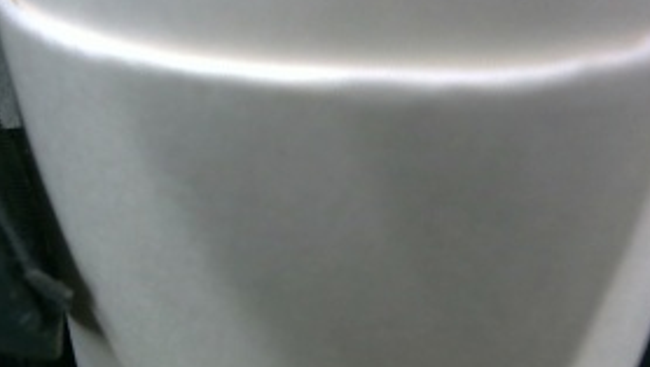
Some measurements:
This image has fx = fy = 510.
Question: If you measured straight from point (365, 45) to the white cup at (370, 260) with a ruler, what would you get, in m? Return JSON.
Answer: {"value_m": 0.02}

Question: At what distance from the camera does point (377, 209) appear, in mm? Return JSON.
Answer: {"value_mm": 48}

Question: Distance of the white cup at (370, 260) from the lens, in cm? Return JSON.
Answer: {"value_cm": 5}

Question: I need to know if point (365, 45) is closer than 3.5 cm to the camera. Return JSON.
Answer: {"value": false}

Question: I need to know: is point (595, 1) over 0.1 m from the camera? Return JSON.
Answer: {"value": false}

